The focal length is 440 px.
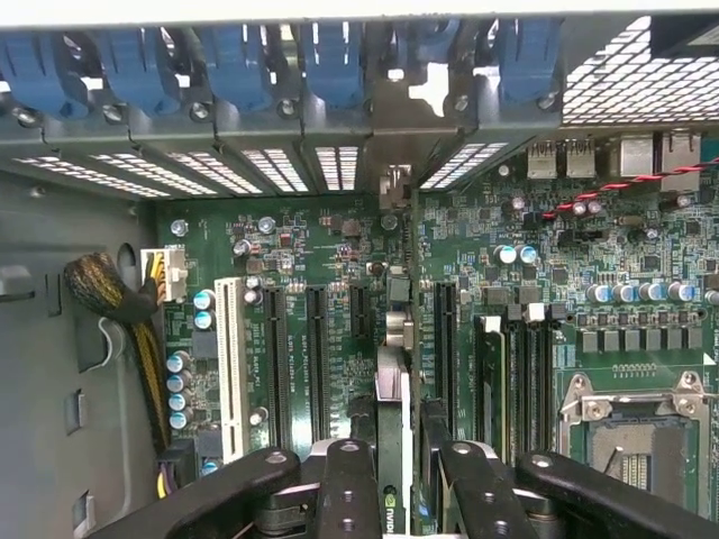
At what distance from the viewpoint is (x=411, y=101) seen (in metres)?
0.105

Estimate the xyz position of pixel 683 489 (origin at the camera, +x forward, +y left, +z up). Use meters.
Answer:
(0.222, -0.165, -0.109)

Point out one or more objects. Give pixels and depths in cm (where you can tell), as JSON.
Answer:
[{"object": "gpu", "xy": [389, 382]}, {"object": "green motherboard", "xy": [327, 243], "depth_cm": 21.4}, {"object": "CPU socket", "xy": [640, 438], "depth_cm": 21.9}]

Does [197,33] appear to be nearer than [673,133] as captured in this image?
Yes

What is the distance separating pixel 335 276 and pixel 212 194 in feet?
0.223

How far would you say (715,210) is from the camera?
8.56 inches

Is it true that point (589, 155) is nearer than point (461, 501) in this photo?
No

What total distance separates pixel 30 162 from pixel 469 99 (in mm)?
116

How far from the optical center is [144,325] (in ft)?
0.625

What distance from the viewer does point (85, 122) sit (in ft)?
0.334

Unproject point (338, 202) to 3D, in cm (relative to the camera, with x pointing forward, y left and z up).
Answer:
(21.3, 0.9, 3.5)

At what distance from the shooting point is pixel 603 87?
13.2 centimetres

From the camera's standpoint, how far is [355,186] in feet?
0.632

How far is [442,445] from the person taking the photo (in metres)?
0.110

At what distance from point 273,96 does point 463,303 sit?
0.478ft

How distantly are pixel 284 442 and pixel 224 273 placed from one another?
0.287 ft

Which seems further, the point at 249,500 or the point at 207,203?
the point at 207,203

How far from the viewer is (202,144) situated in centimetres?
11.0
